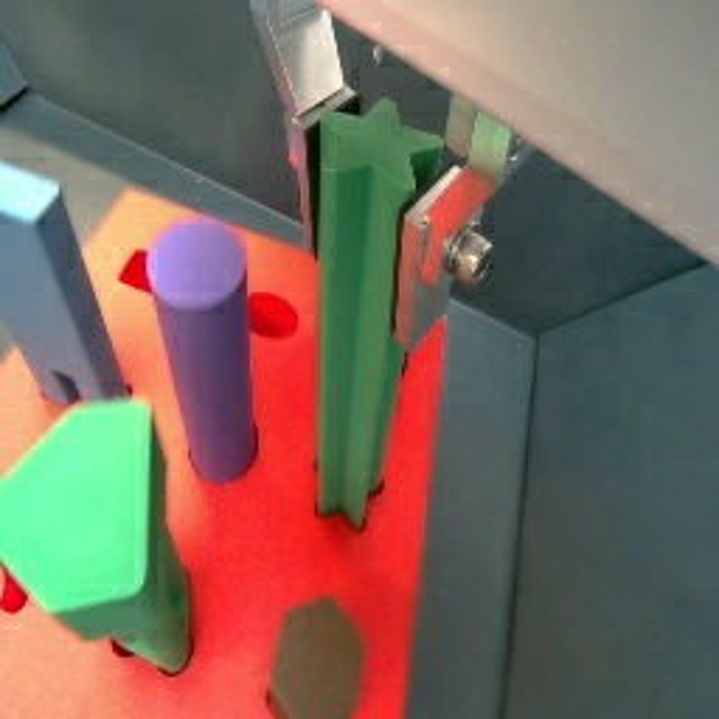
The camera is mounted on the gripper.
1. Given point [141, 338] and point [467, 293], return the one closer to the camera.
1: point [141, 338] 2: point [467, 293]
1
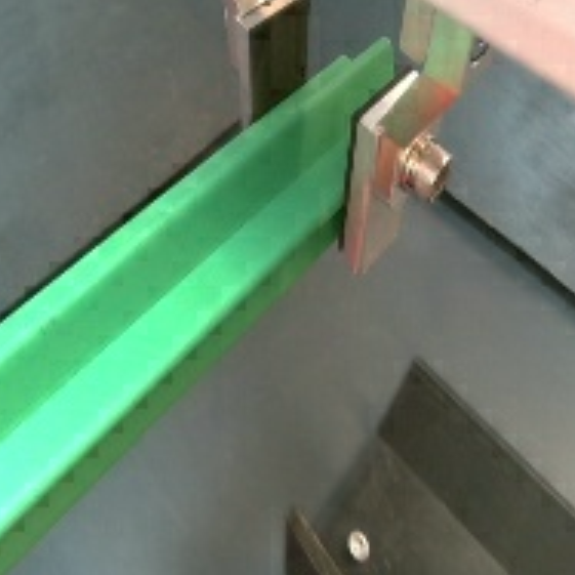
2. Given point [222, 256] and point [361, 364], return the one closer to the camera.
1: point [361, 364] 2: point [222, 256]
2
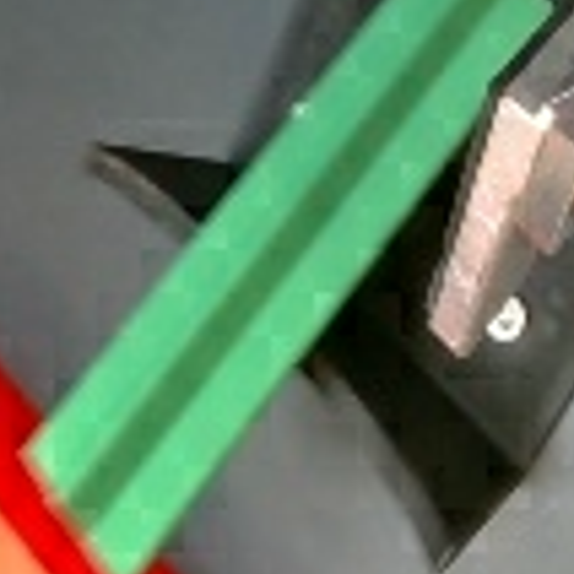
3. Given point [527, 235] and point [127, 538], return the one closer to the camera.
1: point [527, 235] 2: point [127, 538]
1
